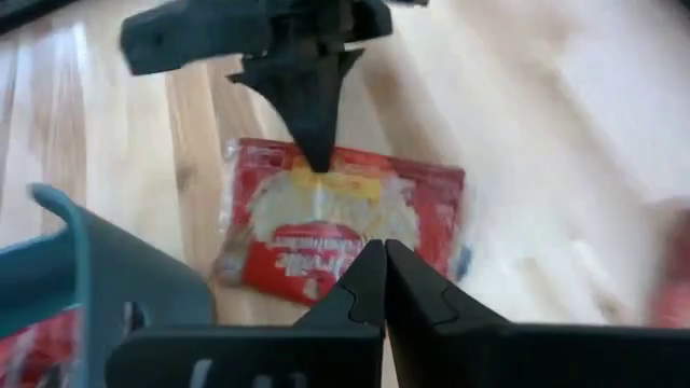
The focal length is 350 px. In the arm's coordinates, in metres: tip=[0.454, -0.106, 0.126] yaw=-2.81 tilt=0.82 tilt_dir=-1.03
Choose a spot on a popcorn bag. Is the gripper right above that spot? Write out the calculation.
Popcorn bag: at (303, 217)
Where the gripper would land: (409, 308)
Offset right in the image ≈ -0.062 m
Offset up in the image ≈ 0.055 m
Image right, in the arm's axes = (cos(yaw), sin(yaw)) = (cos(-2.81), sin(-2.81)) = (-0.946, -0.326)
Image up, in the arm's axes = (-sin(yaw), cos(yaw)) = (0.326, -0.946)
Move = offset right * image right + offset up * image up = -0.062 * (-0.946, -0.326) + 0.055 * (0.326, -0.946) = (0.077, -0.032) m
New position = tip + move = (0.454, -0.106) + (0.077, -0.032) = (0.531, -0.138) m
Length of the move = sqrt(0.077^2 + (-0.032)^2) = 0.083 m
Lined up (within 0.02 m)? 0.083 >= 0.02, so no
